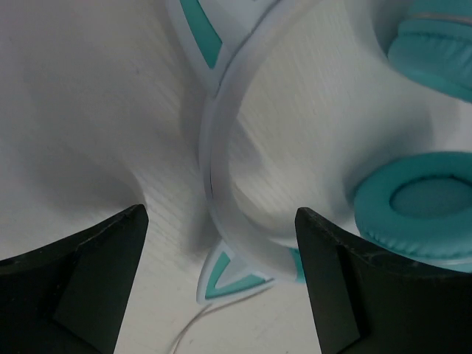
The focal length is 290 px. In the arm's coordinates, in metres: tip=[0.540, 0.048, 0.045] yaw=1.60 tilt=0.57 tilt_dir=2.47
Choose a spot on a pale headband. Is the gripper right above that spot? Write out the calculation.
Pale headband: pixel (222, 185)
Going straight down, the gripper lands at: (218, 210)
Error right in the image ≈ 0.004 m
Error up in the image ≈ 0.010 m
Image right, in the arm's axes = (cos(yaw), sin(yaw)) = (cos(1.60), sin(1.60)) = (-0.029, 1.000)
Image up, in the arm's axes = (-sin(yaw), cos(yaw)) = (-1.000, -0.029)
Move = error right × image right + error up × image up = 0.004 × (-0.029, 1.000) + 0.010 × (-1.000, -0.029) = (-0.010, 0.004) m
Target = tip + move = (0.540, 0.048) + (-0.010, 0.004) = (0.530, 0.052) m
Length of the move = √((-0.010)² + 0.004²) = 0.011 m
Lined up (within 0.02 m)? 0.011 < 0.02, so yes
